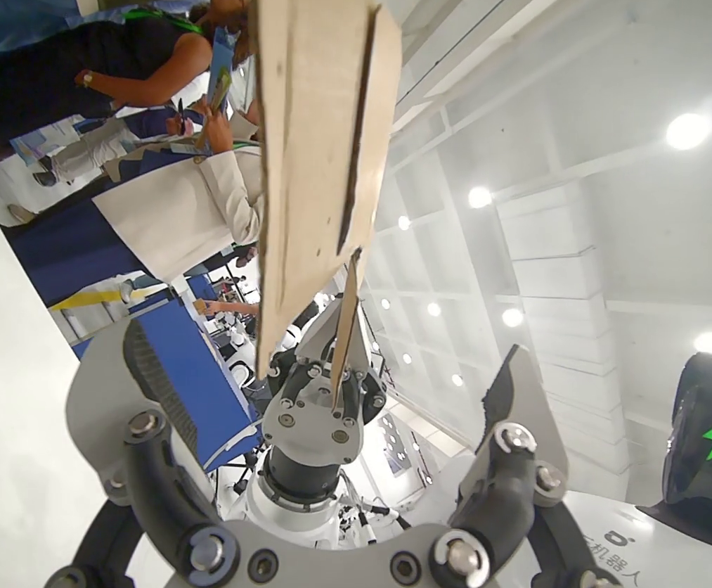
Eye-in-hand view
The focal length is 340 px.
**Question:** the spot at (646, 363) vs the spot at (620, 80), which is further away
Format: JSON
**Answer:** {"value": "spot at (646, 363)"}

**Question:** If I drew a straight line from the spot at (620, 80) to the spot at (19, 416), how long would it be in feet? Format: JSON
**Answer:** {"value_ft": 13.7}

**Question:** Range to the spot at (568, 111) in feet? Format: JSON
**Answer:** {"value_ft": 11.2}

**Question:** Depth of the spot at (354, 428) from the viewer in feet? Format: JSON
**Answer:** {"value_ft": 0.7}

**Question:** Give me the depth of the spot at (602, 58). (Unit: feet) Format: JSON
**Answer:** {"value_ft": 9.9}

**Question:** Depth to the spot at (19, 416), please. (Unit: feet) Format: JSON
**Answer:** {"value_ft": 1.1}

